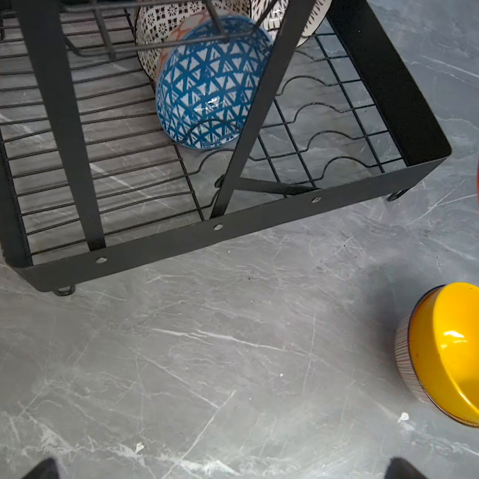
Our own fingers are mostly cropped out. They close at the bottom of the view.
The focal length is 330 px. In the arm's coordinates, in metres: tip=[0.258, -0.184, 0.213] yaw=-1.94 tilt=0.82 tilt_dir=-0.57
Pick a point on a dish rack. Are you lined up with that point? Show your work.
Dish rack: pixel (45, 78)
Where the gripper would land if lowered vertically: (178, 434)
Offset right in the image ~ -0.065 m
Offset up in the image ~ 0.118 m
Image right, in the arm's axes = (cos(yaw), sin(yaw)) = (cos(-1.94), sin(-1.94)) = (-0.361, -0.933)
Image up, in the arm's axes = (-sin(yaw), cos(yaw)) = (0.933, -0.361)
Move = offset right * image right + offset up * image up = -0.065 * (-0.361, -0.933) + 0.118 * (0.933, -0.361) = (0.134, 0.018) m
Goal = tip + move = (0.258, -0.184) + (0.134, 0.018) = (0.392, -0.166) m
Distance to move = sqrt(0.134**2 + 0.018**2) = 0.135 m
Lined up (within 0.02 m)? 0.135 >= 0.02, so no
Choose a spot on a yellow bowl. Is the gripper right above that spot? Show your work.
Yellow bowl: pixel (473, 366)
Where the gripper would land if lowered vertically: (178, 434)
Offset right in the image ~ 0.265 m
Offset up in the image ~ 0.051 m
Image right, in the arm's axes = (cos(yaw), sin(yaw)) = (cos(-1.94), sin(-1.94)) = (-0.361, -0.933)
Image up, in the arm's axes = (-sin(yaw), cos(yaw)) = (0.933, -0.361)
Move = offset right * image right + offset up * image up = 0.265 * (-0.361, -0.933) + 0.051 * (0.933, -0.361) = (-0.048, -0.266) m
Goal = tip + move = (0.258, -0.184) + (-0.048, -0.266) = (0.210, -0.450) m
Distance to move = sqrt((-0.048)**2 + (-0.266)**2) = 0.270 m
Lined up (within 0.02 m)? 0.270 >= 0.02, so no
